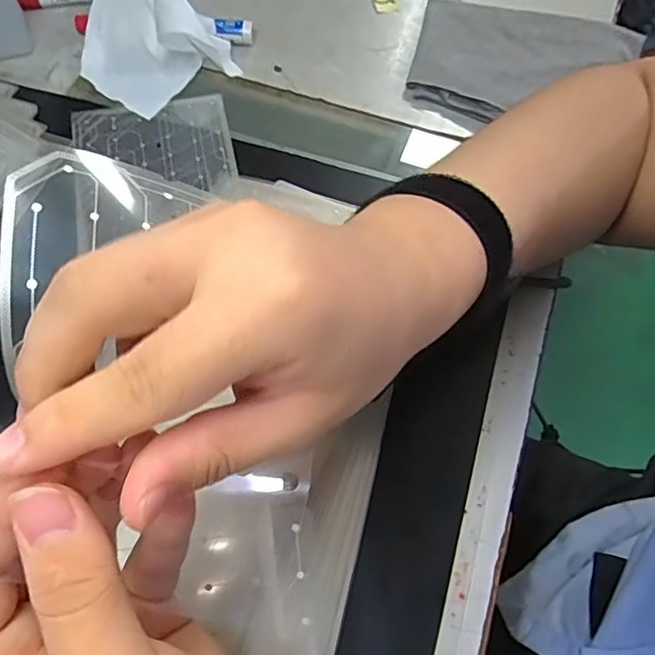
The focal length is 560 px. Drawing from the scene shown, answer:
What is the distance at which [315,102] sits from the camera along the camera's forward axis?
1.468ft

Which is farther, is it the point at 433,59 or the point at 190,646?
the point at 433,59

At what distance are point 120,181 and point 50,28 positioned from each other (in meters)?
0.345

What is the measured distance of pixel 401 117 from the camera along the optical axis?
0.445m

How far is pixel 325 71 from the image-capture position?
1.517 ft

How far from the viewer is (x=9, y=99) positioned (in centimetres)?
39.8

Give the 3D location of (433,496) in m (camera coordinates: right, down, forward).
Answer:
(0.056, 0.090, 0.295)

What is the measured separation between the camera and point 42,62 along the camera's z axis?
44.9 cm

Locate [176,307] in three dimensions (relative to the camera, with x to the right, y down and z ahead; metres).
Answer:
(-0.040, -0.005, 0.145)

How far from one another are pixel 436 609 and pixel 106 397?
21.4 centimetres

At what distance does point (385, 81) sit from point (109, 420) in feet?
1.332

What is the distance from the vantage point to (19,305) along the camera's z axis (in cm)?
19.4

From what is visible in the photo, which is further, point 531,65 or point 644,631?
point 531,65

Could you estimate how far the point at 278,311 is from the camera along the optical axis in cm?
13.8

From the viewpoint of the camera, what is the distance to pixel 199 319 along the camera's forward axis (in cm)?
13.8

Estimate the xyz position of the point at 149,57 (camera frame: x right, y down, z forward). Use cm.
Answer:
(-14.0, -20.9, 44.7)

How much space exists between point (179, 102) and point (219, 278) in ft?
1.133

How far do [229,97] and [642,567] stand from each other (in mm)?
428

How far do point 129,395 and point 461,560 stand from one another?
218 mm

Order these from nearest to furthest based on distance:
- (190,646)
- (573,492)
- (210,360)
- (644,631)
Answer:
(210,360) → (190,646) → (644,631) → (573,492)

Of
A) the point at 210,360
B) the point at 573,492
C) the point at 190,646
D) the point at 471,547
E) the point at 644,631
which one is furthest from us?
the point at 573,492

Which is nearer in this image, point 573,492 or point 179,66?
point 179,66

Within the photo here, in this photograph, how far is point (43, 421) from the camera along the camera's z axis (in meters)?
0.133
